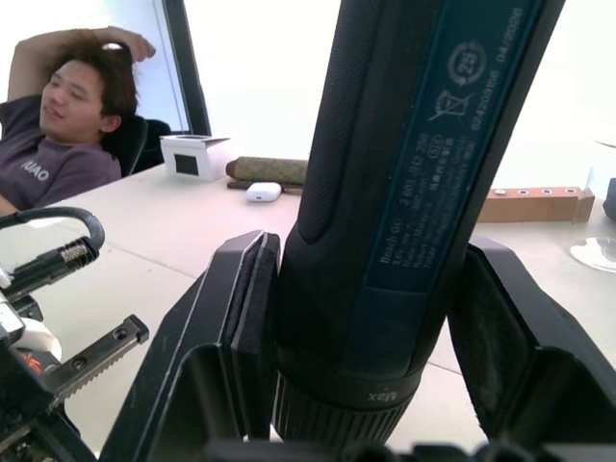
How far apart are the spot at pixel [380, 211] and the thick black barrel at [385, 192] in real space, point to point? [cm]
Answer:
0.3 centimetres
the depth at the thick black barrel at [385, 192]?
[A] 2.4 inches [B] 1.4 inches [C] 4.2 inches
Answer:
[A]
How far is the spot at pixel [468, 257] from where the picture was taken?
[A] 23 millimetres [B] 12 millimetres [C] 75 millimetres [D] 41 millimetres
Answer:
[C]
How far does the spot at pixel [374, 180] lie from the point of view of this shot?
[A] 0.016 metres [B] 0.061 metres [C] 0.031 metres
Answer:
[B]
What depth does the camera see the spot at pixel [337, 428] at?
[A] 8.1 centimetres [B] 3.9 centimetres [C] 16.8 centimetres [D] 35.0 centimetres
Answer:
[A]
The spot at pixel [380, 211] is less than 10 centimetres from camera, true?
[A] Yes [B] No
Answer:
[A]
